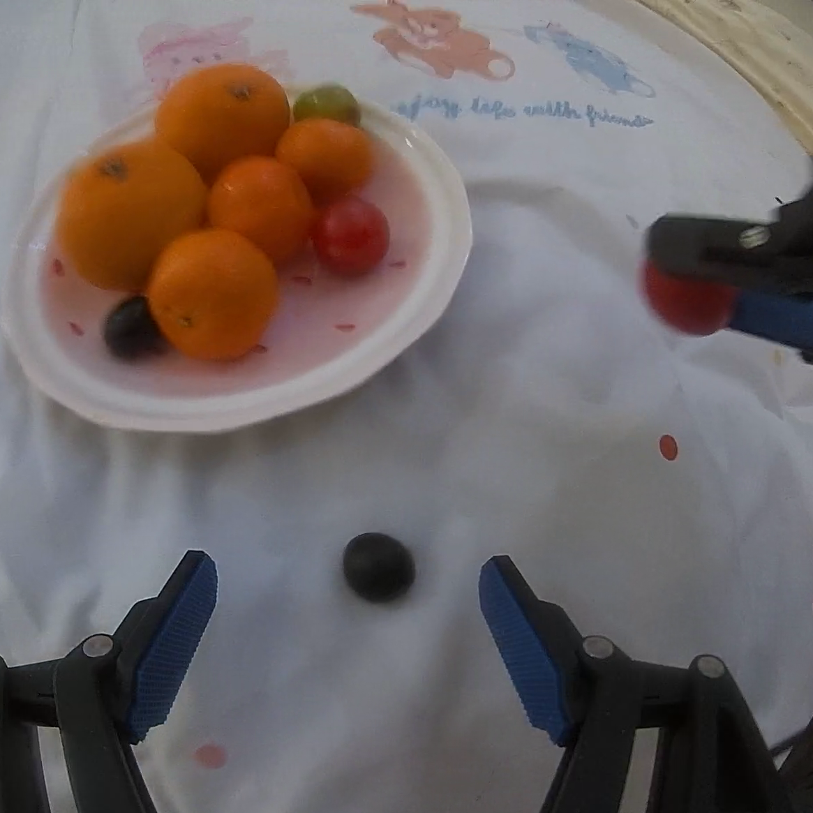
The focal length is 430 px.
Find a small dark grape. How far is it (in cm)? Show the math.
Position in the image: (377, 567)
Edges: (341, 568), (415, 568)
Size in pixels = 415 - 341 = 74 px
True size ≈ 2.4 cm
Distance from the camera = focal length · true size / size in pixels = 430 · 2.4 / 74 = 13.9 cm
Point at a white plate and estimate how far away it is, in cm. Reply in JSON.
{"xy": [435, 210], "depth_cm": 15.5}
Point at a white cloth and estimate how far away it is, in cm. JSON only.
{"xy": [519, 391], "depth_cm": 15.1}
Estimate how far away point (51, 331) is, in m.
0.13
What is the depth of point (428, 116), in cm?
18.0
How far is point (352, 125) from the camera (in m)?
0.15
